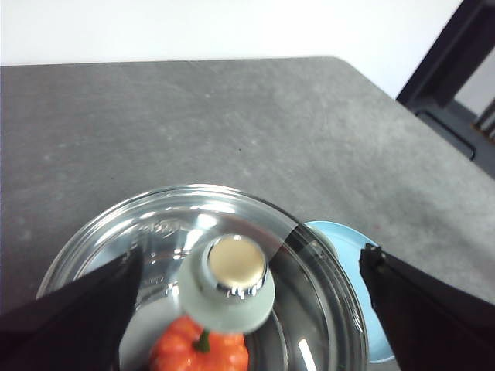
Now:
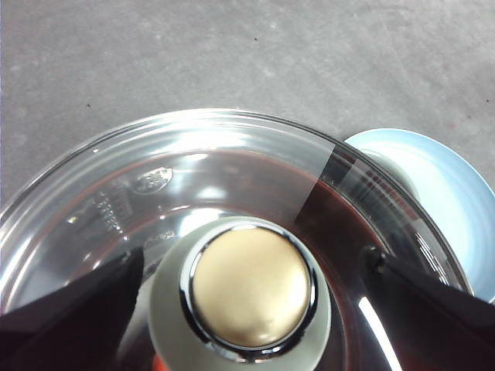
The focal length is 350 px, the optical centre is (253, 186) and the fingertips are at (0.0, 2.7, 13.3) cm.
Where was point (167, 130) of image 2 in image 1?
[182, 195]
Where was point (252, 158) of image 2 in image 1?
[235, 221]
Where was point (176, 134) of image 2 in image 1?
[188, 198]
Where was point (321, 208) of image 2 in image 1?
[283, 269]
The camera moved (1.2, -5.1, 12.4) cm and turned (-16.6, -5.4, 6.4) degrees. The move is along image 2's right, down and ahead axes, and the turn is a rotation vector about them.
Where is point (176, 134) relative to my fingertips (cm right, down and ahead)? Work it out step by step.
Match in image 1: (188, 198)
Lens distortion: small
Corrected for the turn = (188, 198) rotated by (16.6, 5.4, -6.4) degrees = (216, 101)
Disparity in x = 216 - 176 = 40 px
Pixels from centre = 216 - 253 = -37 px
Depth = (focal length · move right - pixels from centre · move ahead) / disparity = (350 · 1.2 - (-37) · 12.4) / 40 = (420 - (-458.8)) / 40 = 878.8 / 40 = 22.0 cm
Right of the camera = (x - centre x) · depth / focal length = (176 - 253) · 22.0 / 350 = -4.8 cm
Down from the camera = (y - centre y) · depth / focal length = (134 - 186) · 22.0 / 350 = -3.3 cm
From the fingertips = (right, down, depth) - fingertips = (-4.8, -3.3, 22.0) - (0.0, 2.7, 13.3) = (-4.8, -6.0, 8.7) cm
Would closing now pinch that exact spot? no
